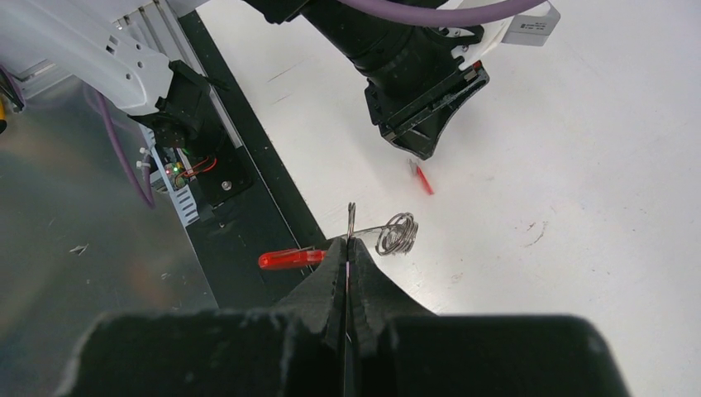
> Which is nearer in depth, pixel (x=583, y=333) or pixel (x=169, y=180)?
Pixel (x=583, y=333) is nearer the lens.
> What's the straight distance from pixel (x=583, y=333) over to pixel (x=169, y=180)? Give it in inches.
Estimated: 22.4 inches.
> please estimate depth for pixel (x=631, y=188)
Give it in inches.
It's about 17.7 inches away.
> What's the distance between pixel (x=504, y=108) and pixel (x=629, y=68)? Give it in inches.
Approximately 7.3 inches.
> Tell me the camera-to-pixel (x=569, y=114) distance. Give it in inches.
Approximately 19.2 inches.
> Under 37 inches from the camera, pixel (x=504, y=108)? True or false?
true
